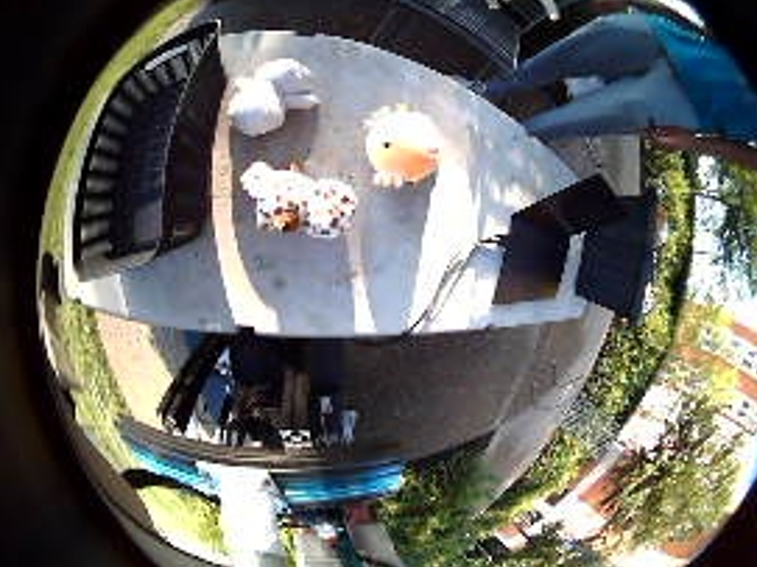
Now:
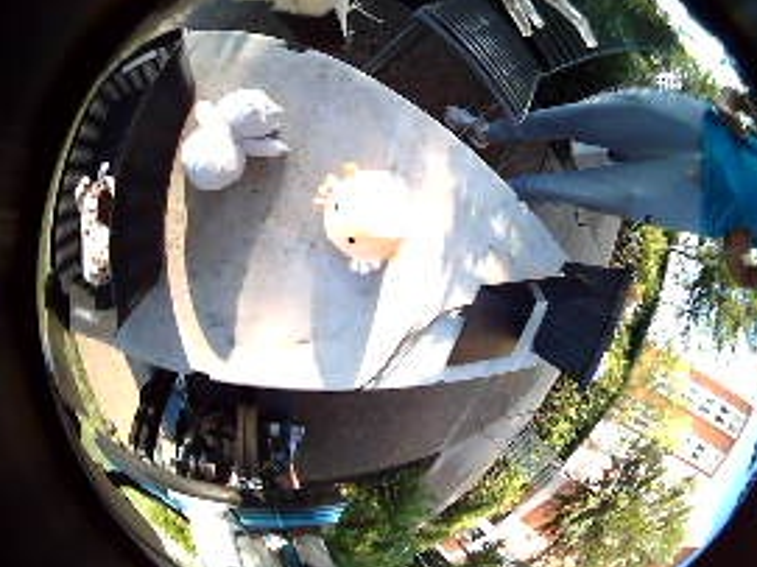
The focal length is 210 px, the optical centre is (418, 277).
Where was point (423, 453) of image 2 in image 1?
[478, 432]
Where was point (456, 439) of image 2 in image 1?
[510, 415]
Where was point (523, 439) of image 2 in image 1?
[577, 409]
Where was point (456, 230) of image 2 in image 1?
[478, 162]
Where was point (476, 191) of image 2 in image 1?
[487, 126]
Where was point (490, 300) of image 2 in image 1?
[525, 231]
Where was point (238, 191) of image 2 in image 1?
[279, 142]
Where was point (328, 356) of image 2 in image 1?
[373, 291]
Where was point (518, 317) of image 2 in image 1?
[555, 252]
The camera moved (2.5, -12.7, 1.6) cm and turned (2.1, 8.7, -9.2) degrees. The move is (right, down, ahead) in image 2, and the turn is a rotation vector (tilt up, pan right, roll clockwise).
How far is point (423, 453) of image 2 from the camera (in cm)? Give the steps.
Same point in image 1: (478, 432)
Lens distortion: too large to triangulate
Depth ~ 169.1 cm
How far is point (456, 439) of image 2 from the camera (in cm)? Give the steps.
Same point in image 1: (510, 415)
Lens distortion: too large to triangulate
Depth ~ 192.7 cm
